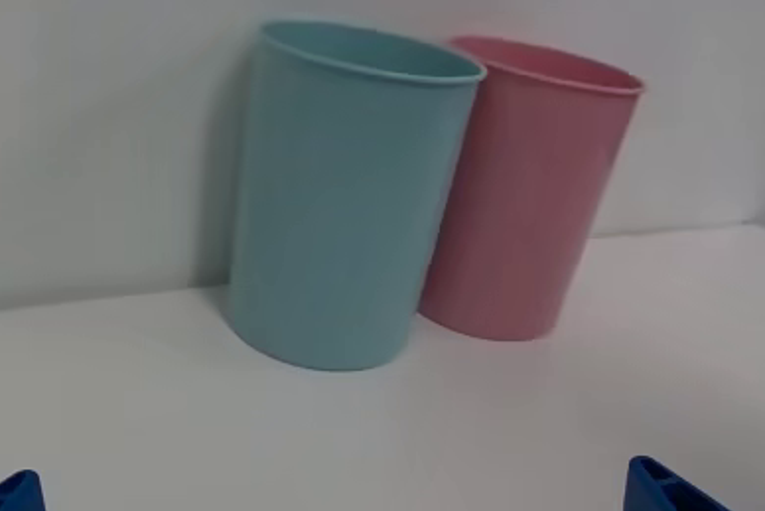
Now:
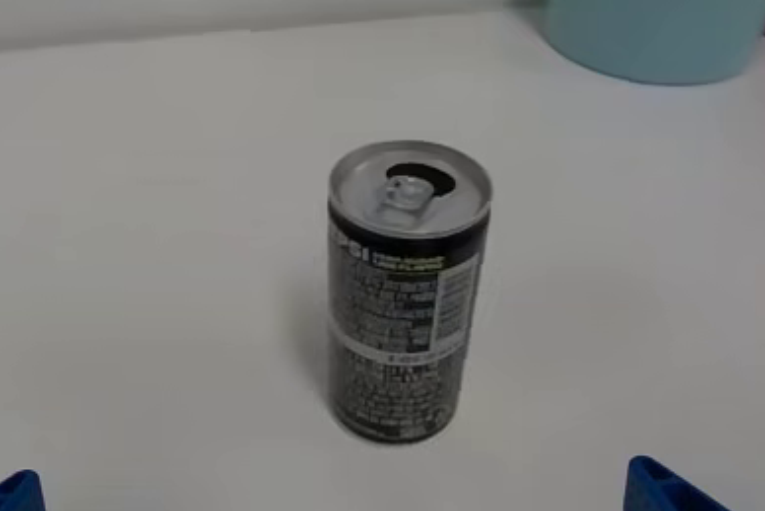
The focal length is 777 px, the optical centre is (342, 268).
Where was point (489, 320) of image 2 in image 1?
out of view
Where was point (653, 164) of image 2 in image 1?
[330, 466]
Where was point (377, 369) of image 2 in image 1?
out of view
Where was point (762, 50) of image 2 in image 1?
[417, 326]
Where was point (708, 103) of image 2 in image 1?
[375, 389]
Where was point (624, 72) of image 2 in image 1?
[301, 359]
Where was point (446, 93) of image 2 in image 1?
[132, 393]
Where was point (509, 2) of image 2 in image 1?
[193, 282]
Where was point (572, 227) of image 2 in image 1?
out of view
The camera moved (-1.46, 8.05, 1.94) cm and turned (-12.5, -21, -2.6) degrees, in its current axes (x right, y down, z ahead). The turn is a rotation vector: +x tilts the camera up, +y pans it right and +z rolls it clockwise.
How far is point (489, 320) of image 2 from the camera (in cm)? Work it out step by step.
Match in image 1: out of view, so can't triangulate
Depth by eye ≈ 33.4 cm
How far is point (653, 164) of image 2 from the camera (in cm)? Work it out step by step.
Match in image 1: (330, 466)
Lens distortion: small
Corrected for the turn = (330, 466) rotated by (12.5, 21, 2.6) degrees = (618, 303)
Parallax in y = 303 - 164 = 139 px
Pixels from centre = 303 - 268 = 35 px
Depth = (focal length * move down - pixels from centre * move ahead) / parallax = (777 * 8.05 - 35 * 1.94) / 139 = (6254.85 - 67.9) / 139 = 6186.95 / 139 = 44.5 cm
